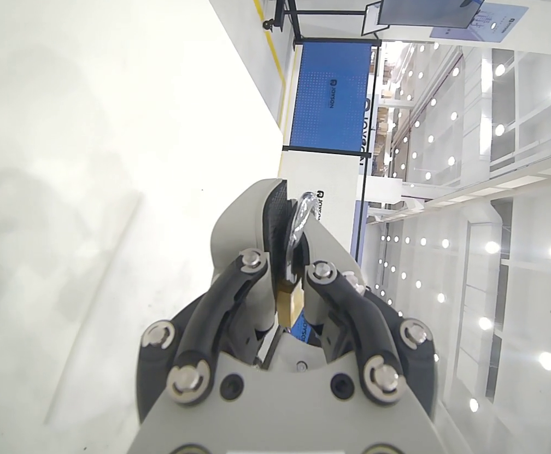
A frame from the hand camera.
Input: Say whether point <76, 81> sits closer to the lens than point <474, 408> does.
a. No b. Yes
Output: b
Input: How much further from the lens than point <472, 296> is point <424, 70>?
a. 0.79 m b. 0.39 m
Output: a
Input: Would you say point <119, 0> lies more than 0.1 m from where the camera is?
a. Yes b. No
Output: a
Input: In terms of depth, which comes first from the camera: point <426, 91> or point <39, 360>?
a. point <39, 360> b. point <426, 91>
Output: a
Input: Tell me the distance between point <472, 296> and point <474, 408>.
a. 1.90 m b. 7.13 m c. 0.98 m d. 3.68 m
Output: a
